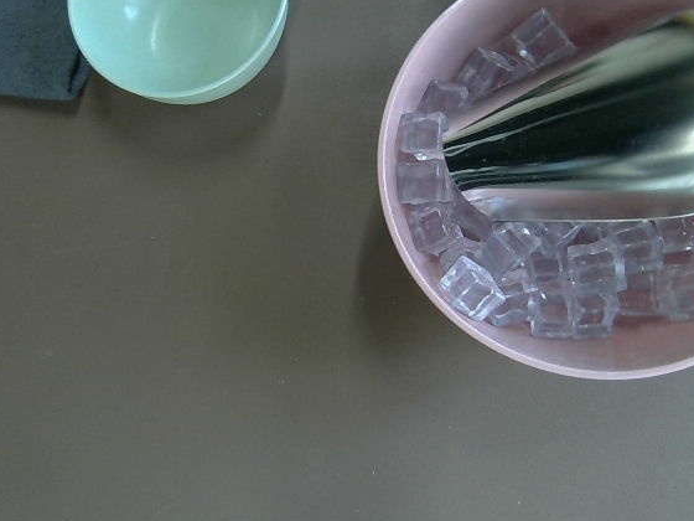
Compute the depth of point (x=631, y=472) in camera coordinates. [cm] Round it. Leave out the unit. 34
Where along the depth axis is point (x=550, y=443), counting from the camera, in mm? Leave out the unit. 344
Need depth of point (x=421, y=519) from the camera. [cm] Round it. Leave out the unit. 35
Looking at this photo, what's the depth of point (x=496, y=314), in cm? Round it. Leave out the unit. 30
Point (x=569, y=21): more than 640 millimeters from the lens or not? no
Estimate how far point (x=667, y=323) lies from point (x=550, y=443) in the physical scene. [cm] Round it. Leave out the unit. 10
